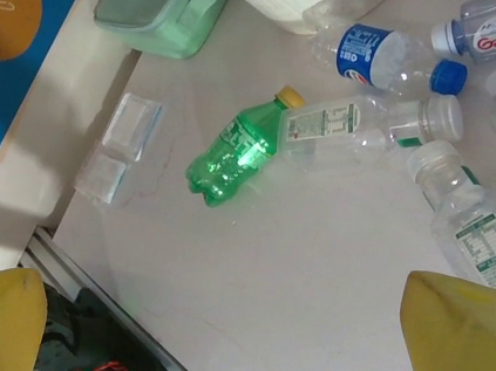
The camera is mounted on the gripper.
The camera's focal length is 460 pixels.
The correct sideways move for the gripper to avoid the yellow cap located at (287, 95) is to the left.
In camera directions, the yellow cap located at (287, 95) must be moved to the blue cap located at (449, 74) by 12.4 centimetres to the right, 1.1 centimetres up and 10.5 centimetres back.
